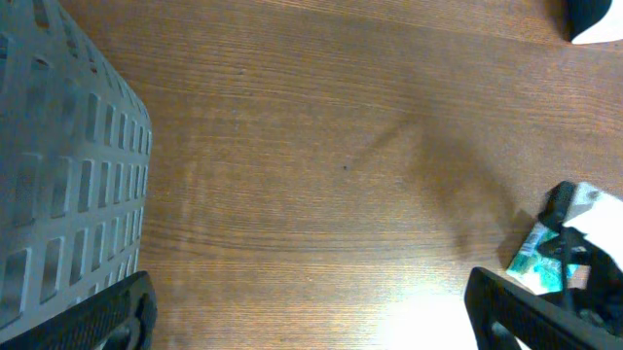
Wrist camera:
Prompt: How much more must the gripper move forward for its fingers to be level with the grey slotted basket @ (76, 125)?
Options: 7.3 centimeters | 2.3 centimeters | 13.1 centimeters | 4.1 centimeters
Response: 7.3 centimeters

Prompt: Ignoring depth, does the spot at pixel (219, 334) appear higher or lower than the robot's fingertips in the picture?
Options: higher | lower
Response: lower

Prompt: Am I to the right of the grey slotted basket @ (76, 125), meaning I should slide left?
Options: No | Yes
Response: Yes

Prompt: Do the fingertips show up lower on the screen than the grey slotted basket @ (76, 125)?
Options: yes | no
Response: yes

